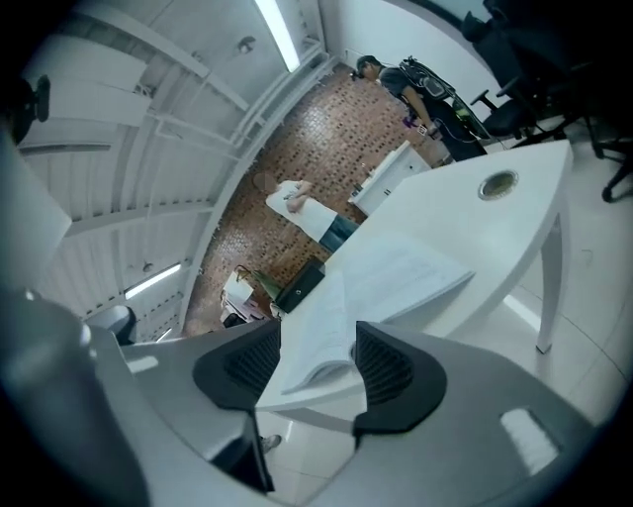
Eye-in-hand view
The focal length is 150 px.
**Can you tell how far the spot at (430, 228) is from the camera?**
About 0.22 meters from the camera.

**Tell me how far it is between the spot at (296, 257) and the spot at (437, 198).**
Straight line: 2.32 meters.

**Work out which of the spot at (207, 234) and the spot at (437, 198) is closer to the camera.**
The spot at (437, 198), it seems.

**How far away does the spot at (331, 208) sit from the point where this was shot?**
Depth: 2.15 meters.

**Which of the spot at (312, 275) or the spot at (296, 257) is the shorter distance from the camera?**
the spot at (312, 275)

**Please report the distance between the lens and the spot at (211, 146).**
Close to 1.60 meters.

